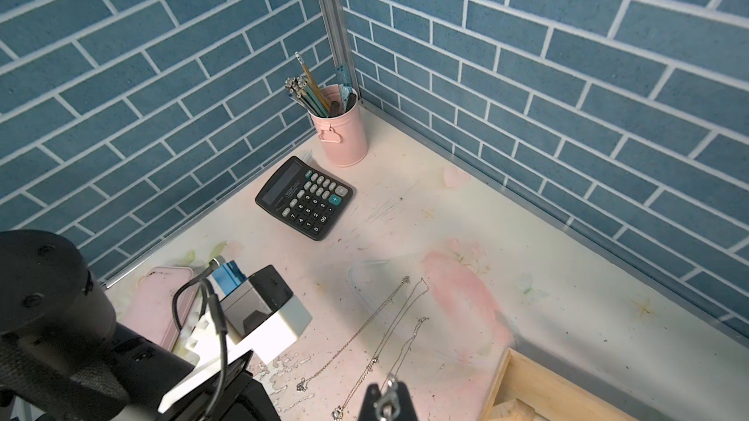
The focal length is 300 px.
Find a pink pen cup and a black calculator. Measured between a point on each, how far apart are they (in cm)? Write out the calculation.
Pink pen cup: at (341, 133), depth ≈ 55.4 cm
Black calculator: at (305, 197), depth ≈ 56.8 cm
Offset across the image ≈ 12.8 cm
Depth offset = 56.8 − 55.4 = 1.4 cm
Total distance = √(offset across the image² + depth offset²) = √(12.8² + 1.4²) = 12.9 cm
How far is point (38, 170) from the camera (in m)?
0.45
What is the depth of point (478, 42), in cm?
43.2
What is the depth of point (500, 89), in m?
0.45
